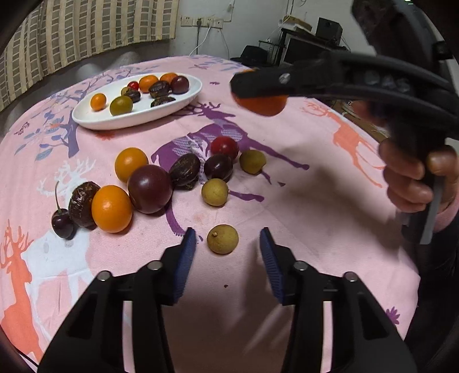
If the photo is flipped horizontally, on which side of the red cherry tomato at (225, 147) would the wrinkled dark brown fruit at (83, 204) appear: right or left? Right.
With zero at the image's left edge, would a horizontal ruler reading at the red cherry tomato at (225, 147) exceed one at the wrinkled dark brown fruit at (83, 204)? Yes.
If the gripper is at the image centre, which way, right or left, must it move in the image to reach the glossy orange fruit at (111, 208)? Left.
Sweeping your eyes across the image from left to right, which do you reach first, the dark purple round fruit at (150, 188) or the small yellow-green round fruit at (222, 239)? The dark purple round fruit.
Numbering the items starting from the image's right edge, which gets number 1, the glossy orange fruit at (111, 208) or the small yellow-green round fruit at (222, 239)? The small yellow-green round fruit.
